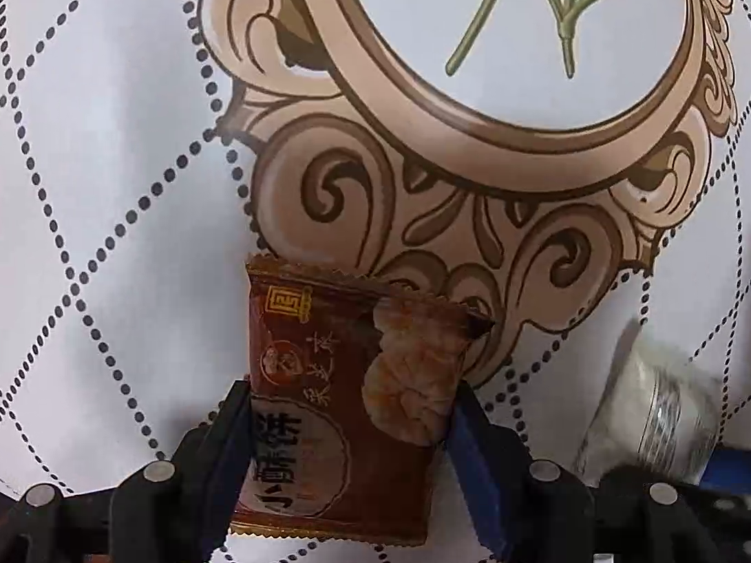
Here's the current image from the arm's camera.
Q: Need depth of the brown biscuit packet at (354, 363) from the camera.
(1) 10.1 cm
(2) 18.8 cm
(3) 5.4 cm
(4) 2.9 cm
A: (1)
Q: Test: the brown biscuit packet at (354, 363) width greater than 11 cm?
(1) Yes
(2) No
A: (2)
